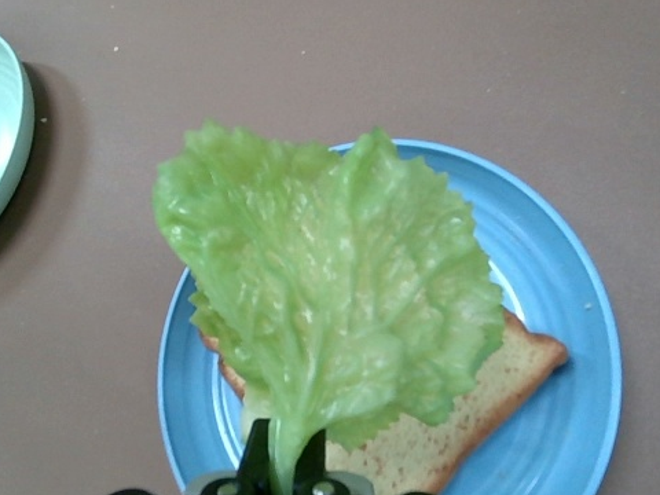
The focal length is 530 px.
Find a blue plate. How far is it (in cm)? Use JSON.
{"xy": [564, 301], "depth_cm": 21.1}
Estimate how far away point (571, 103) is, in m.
0.252
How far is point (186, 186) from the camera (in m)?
0.139
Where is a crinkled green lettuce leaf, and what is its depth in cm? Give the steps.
Location: (323, 301)
Edge pixels: (214, 336), (471, 215)
Apparent size = sqrt((471 - 214)**2 + (336 - 215)**2) = 284 px
Real size ~ 7.5 cm
Distance = focal length * real size / apparent size = 530 * 7.5 / 284 = 14.0 cm
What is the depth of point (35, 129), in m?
0.382
